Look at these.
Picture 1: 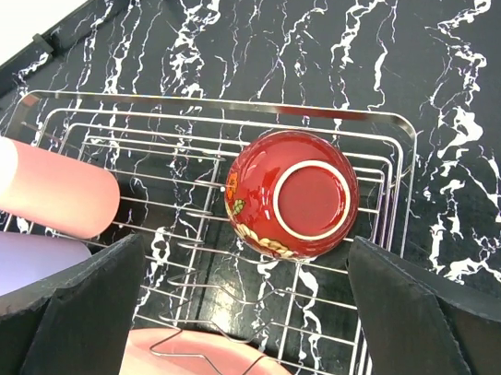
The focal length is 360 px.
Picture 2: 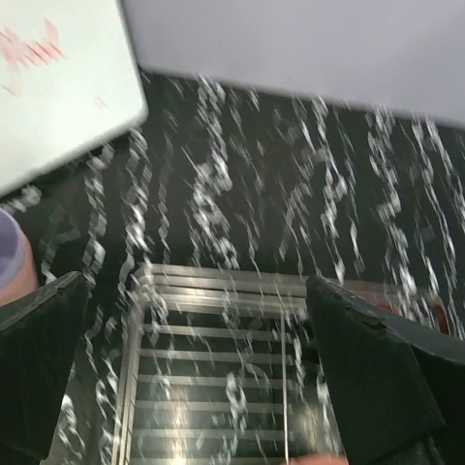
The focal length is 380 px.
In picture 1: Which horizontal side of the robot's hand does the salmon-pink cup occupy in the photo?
Left.

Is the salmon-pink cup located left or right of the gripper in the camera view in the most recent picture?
Left.

